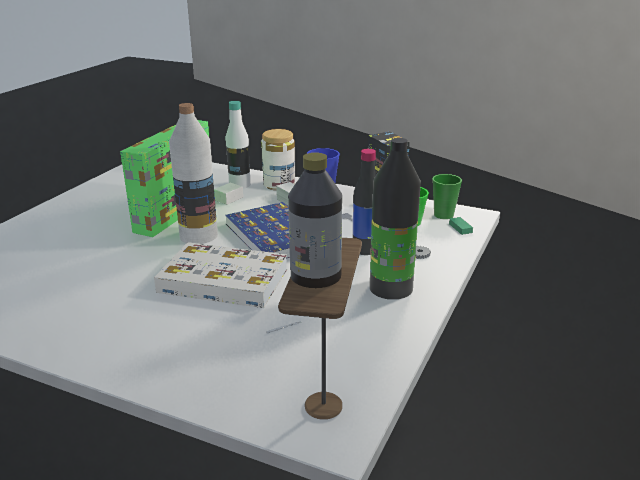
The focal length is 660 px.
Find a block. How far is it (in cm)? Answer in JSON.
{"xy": [228, 193], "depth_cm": 168.5}
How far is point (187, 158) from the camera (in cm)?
140.5
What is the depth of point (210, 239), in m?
1.510
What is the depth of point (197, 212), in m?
1.465
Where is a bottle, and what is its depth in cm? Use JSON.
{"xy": [315, 226], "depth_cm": 82.1}
